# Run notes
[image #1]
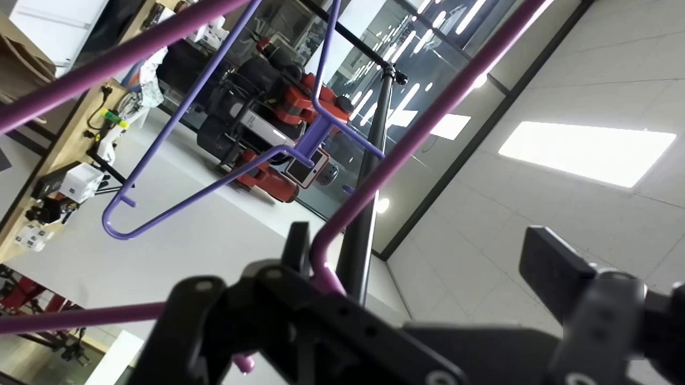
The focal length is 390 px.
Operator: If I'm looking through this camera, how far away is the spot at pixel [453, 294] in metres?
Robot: Depth: 2.31 m.
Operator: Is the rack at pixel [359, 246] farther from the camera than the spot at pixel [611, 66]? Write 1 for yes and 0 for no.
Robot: 0
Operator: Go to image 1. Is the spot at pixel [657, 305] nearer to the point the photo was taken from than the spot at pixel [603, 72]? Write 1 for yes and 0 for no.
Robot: 1
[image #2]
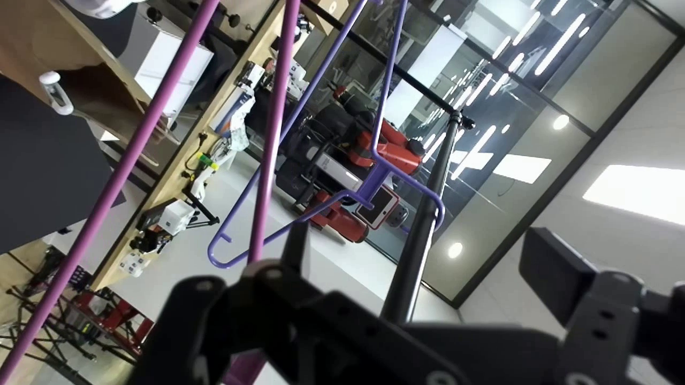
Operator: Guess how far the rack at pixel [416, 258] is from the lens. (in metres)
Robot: Roughly 0.34 m from the viewpoint.
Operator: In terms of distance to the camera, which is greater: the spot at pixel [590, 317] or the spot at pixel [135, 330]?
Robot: I think the spot at pixel [135, 330].
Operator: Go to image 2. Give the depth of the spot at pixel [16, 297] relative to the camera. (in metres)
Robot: That's 2.73 m.
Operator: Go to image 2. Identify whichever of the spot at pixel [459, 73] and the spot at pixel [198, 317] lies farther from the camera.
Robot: The spot at pixel [459, 73], it's more distant.
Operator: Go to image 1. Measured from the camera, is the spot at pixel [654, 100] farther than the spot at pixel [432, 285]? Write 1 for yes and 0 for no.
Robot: 0
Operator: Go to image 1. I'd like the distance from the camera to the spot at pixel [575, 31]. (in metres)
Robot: Maybe 3.00 m.
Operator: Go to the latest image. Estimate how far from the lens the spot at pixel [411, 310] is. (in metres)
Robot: Somewhere near 0.28 m.
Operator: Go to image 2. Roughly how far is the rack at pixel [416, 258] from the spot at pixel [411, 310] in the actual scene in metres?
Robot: Straight line: 0.07 m.
